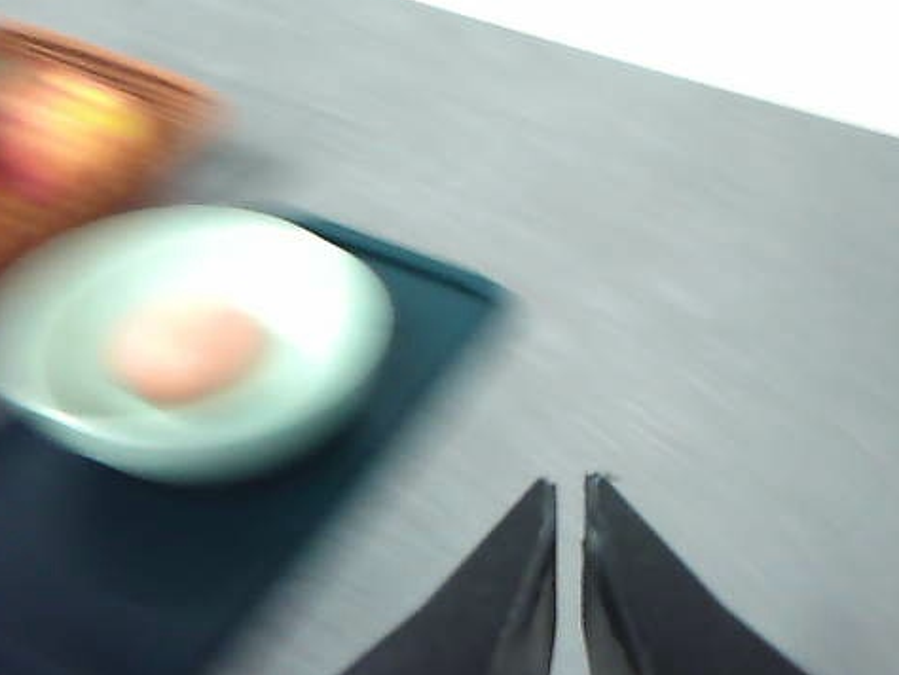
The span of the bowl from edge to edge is 12.6 centimetres.
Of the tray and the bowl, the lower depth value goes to the tray.
